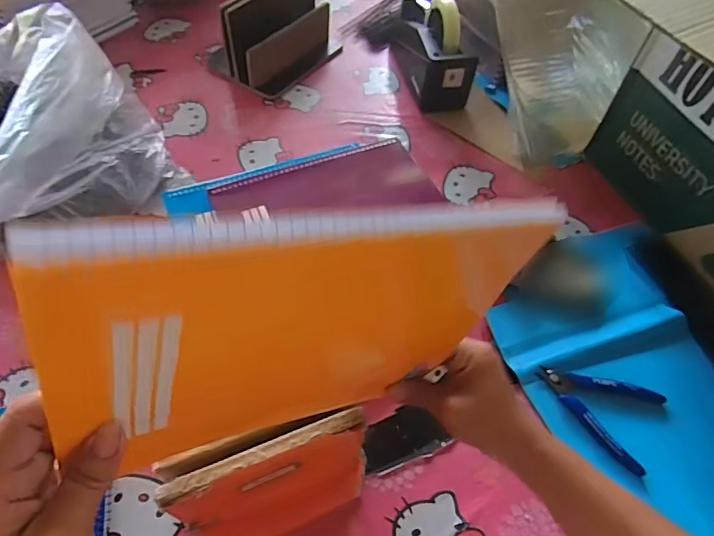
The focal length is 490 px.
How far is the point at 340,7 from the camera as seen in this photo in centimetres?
95.0

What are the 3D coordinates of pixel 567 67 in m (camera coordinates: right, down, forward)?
(0.321, -0.305, 0.740)

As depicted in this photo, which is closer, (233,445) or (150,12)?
(233,445)

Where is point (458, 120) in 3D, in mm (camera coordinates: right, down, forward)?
(159, -231, 760)

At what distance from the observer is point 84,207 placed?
0.55 m

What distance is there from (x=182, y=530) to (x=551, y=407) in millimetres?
363

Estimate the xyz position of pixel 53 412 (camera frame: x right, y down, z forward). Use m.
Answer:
(-0.136, 0.065, 0.217)

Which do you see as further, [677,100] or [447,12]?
[447,12]

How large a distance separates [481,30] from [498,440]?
0.74 meters

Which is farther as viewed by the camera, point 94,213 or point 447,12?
point 447,12

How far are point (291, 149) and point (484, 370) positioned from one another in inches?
18.20

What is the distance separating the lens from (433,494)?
445mm

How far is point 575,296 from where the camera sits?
22.42 inches

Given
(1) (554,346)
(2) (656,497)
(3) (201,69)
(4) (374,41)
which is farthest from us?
(4) (374,41)

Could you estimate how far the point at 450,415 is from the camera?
0.35 m

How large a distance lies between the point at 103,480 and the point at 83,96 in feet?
1.46

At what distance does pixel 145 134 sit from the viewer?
0.61 m

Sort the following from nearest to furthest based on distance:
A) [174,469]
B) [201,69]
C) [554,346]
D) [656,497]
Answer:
[174,469], [656,497], [554,346], [201,69]

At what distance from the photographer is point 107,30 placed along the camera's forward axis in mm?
823

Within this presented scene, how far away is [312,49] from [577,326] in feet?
2.06

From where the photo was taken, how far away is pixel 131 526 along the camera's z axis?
41.3 cm

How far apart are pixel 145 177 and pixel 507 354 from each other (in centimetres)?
47.5

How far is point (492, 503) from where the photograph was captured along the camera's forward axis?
1.458 ft
